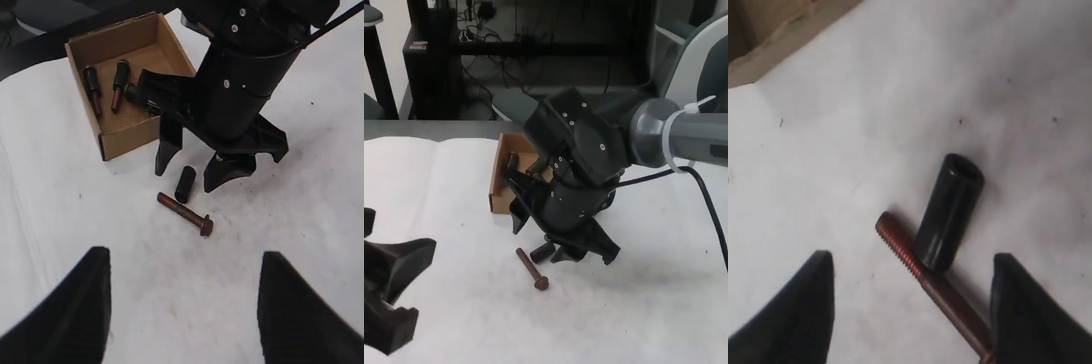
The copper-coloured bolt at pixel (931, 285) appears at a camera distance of 168 millimetres.
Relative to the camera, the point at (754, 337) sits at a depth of 81 millimetres.
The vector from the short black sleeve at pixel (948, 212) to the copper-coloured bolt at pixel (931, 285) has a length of 38 millimetres.
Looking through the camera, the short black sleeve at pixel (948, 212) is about 150 millimetres away.
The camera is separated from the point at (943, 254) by 159 millimetres.
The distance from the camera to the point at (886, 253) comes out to 188 millimetres.
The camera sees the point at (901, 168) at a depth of 164 millimetres.
